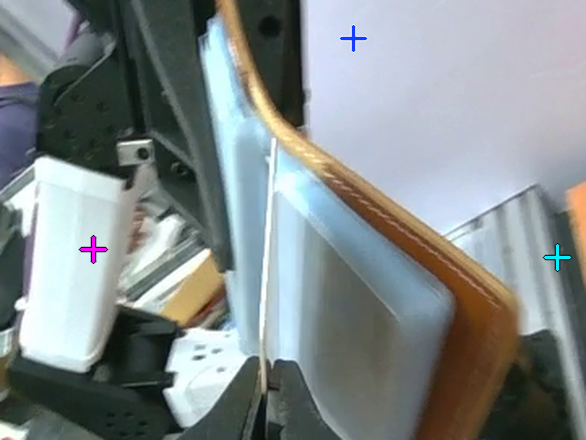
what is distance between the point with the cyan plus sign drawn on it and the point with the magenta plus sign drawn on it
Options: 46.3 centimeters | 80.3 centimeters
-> 46.3 centimeters
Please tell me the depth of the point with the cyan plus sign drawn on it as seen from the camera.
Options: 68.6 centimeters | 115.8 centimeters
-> 68.6 centimeters
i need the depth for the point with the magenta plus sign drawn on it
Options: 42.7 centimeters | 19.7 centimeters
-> 42.7 centimeters
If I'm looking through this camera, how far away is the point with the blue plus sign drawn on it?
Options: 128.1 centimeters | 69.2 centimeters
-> 69.2 centimeters
